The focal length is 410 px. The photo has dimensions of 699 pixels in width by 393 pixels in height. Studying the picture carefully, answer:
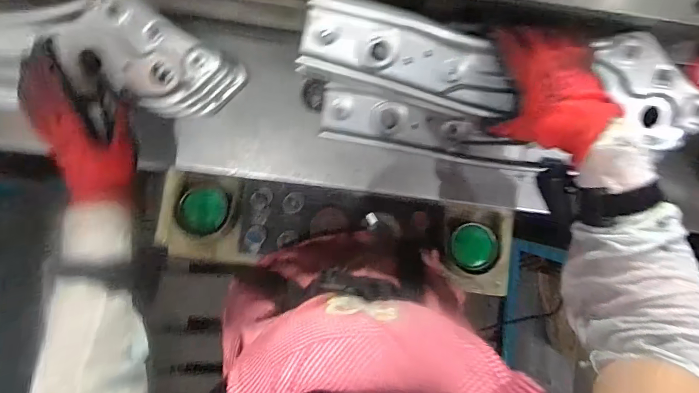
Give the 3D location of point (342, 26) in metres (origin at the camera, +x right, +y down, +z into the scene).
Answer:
(-0.008, -0.181, 0.438)

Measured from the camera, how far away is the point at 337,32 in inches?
17.30

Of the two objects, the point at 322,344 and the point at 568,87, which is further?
the point at 568,87

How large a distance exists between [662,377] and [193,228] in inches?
22.27

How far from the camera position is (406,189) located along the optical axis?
539 millimetres

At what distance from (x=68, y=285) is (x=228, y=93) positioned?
26.4 centimetres

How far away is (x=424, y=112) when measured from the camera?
0.51 meters

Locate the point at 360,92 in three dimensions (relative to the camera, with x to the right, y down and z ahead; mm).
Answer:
(13, -128, 509)

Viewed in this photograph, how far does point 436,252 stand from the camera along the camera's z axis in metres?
0.61

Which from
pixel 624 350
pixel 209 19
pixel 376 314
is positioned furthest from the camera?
pixel 209 19

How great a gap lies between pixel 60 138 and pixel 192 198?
236 millimetres

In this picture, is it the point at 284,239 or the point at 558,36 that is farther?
the point at 284,239

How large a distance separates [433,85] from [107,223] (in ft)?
1.20

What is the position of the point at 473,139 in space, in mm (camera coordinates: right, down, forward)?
(151, -70, 509)

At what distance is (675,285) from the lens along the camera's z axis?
1.134 ft

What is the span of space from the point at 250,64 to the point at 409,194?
0.26 m

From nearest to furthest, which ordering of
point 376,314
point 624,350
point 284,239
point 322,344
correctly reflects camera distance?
point 322,344 → point 376,314 → point 624,350 → point 284,239

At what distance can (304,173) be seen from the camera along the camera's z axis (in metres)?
0.53

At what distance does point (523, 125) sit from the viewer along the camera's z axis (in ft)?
1.33

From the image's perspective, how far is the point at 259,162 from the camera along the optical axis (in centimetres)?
52.5

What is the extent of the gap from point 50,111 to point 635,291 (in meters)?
0.55

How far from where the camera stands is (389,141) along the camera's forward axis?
1.722 feet

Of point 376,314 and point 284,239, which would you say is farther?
point 284,239
